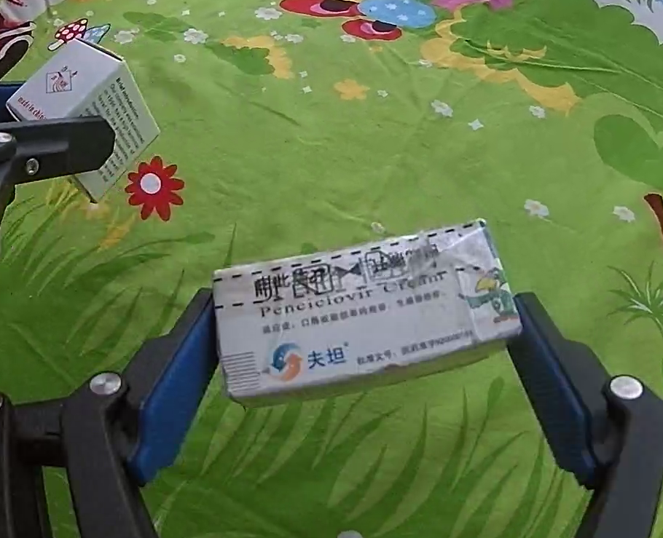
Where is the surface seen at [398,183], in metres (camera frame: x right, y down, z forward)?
(0.032, -0.041, 0.213)

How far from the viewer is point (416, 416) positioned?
16.9 centimetres

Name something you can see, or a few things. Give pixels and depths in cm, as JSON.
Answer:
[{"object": "long white medicine carton", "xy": [361, 316], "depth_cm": 10.4}]

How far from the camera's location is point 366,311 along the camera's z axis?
10.4cm

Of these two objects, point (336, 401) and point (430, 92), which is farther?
point (430, 92)

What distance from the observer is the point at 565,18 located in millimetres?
253

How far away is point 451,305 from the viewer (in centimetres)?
10.4

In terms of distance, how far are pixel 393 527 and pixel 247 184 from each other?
170 millimetres

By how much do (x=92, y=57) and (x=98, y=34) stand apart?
0.204 meters

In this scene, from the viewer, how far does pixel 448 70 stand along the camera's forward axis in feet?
0.801

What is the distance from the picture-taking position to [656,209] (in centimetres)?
19.7

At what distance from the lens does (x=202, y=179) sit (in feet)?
0.724

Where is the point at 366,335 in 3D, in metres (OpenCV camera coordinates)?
(0.008, 0.016, 0.102)

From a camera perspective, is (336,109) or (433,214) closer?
(433,214)

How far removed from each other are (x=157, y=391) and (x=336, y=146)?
0.174 meters

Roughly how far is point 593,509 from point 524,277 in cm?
15.1

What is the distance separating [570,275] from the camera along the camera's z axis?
7.39 inches

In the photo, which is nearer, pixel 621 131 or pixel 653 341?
pixel 653 341
